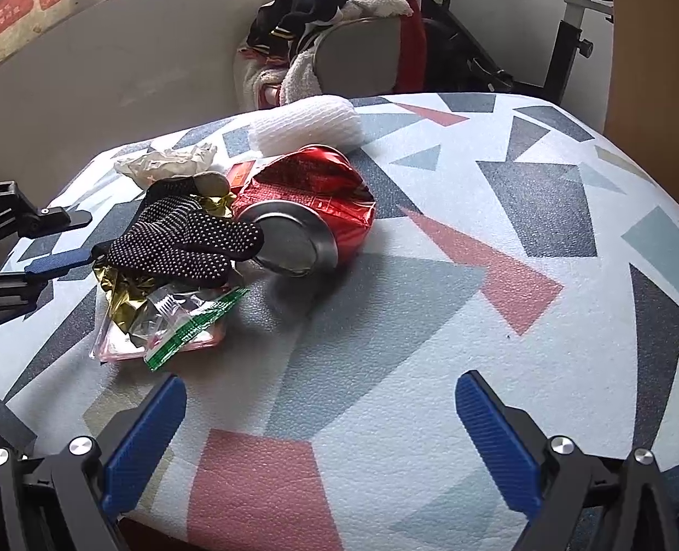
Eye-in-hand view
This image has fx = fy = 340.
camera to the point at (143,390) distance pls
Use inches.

approximately 7.0 inches

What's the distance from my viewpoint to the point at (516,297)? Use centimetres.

approximately 18.4 centimetres

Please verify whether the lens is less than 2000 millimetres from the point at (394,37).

yes

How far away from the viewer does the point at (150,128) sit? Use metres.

approximately 1.069 metres

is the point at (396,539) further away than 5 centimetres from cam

yes

